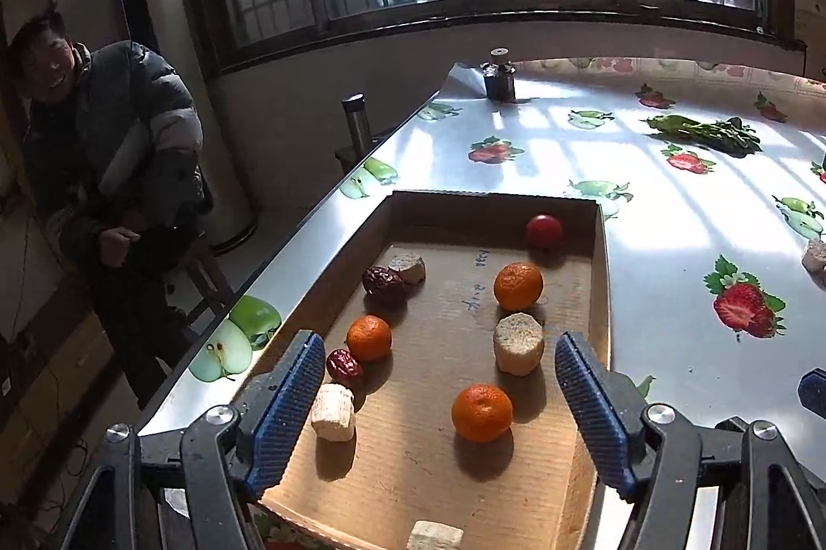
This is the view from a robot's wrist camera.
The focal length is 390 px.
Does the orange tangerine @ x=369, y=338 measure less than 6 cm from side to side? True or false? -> true
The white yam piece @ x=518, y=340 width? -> ~3.0 cm
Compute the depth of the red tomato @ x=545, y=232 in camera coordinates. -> ~31.8 cm
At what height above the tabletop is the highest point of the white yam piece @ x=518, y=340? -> ~3.3 cm
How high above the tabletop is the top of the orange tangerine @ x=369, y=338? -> ~3.0 cm
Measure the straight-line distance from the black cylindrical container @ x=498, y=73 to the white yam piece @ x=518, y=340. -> ~58.2 cm
